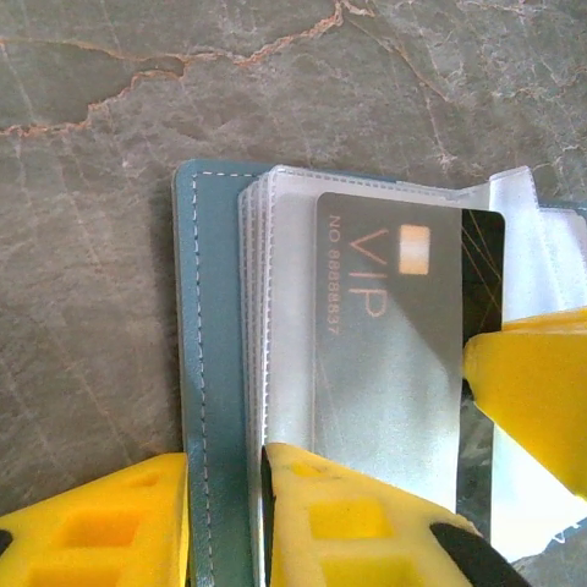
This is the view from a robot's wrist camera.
Pointing the fingers straight at the teal card holder near x=206, y=367 calls for a shift of 0.5 cm to the left and 1.9 cm up.
The gripper's remaining advance to be level with the teal card holder near x=206, y=367 is 0.8 cm.
